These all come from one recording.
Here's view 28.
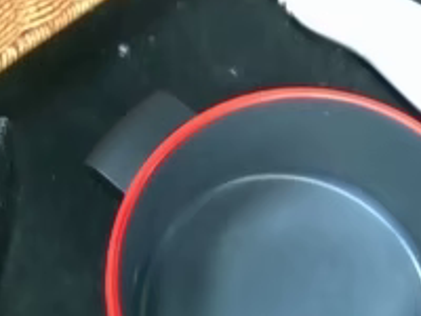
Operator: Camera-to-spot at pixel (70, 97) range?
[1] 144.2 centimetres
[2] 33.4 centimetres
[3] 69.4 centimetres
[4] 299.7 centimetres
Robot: [2]
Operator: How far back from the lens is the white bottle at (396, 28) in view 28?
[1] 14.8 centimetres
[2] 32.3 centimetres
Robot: [2]
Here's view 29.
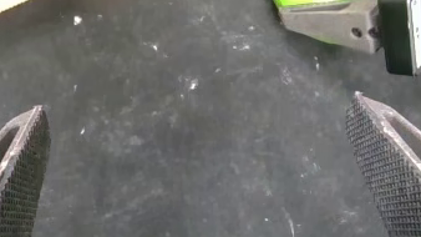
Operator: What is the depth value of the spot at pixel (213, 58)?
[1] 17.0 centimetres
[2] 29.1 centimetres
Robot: [2]
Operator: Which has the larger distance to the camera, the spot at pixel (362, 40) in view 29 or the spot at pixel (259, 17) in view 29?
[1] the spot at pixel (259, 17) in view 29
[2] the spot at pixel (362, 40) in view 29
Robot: [1]
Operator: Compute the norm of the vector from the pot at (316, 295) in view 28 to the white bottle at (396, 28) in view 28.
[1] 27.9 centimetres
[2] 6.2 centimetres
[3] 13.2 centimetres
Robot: [3]
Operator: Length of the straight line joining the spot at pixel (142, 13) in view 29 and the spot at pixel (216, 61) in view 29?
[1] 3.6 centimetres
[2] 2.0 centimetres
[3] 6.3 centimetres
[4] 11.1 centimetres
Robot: [3]
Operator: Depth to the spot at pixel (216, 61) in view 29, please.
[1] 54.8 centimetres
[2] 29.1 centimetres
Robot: [2]
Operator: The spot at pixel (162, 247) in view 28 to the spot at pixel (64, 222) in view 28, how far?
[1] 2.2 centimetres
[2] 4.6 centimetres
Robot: [2]
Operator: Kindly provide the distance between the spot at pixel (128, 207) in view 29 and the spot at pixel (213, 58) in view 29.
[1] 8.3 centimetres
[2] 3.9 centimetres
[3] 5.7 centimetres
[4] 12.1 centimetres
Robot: [4]
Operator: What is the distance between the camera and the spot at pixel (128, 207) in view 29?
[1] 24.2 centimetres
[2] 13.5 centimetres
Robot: [1]
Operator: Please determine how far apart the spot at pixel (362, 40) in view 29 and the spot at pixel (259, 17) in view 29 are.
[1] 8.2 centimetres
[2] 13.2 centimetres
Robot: [1]
